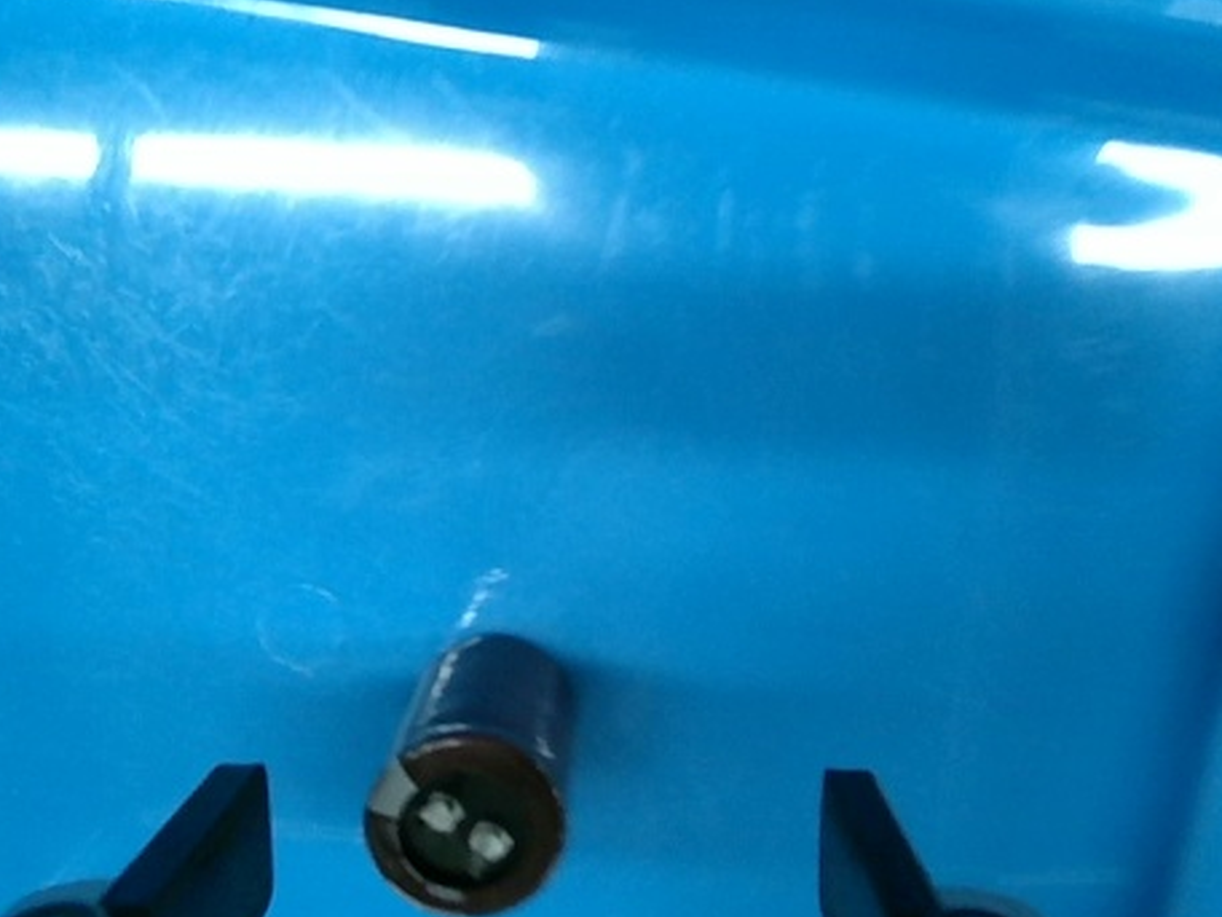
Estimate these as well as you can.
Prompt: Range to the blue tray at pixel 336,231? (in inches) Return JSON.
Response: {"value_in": 7.0}

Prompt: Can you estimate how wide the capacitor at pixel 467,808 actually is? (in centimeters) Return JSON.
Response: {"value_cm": 2.7}

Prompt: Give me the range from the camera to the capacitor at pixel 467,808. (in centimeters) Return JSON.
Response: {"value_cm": 15.3}

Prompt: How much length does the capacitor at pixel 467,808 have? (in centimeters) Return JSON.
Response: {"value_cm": 4.8}

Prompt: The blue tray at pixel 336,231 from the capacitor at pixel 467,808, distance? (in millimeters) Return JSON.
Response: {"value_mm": 97}

